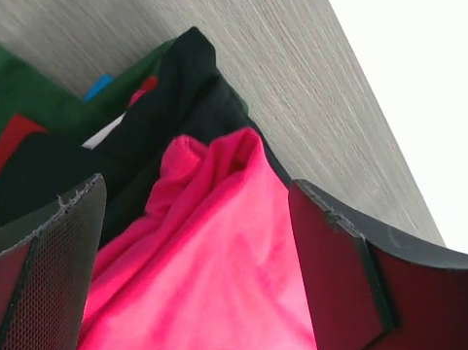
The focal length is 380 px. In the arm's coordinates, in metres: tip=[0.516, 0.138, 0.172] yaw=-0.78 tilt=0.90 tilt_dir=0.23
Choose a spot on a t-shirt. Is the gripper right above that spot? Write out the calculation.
T-shirt: pixel (198, 287)
Going straight down, the gripper lands at: (159, 168)
Error right in the image ~ 0.012 m
Error up in the image ~ -0.056 m
Image right, in the arm's axes = (cos(yaw), sin(yaw)) = (cos(-0.78), sin(-0.78)) = (0.711, -0.703)
Image up, in the arm's axes = (-sin(yaw), cos(yaw)) = (0.703, 0.711)
Move = error right * image right + error up * image up = 0.012 * (0.711, -0.703) + (-0.056) * (0.703, 0.711) = (-0.031, -0.048) m
Goal = tip + move = (0.516, 0.138) + (-0.031, -0.048) = (0.485, 0.090) m
Length of the move = sqrt((-0.031)**2 + (-0.048)**2) = 0.057 m
Lined up (within 0.02 m)? 0.057 >= 0.02, so no
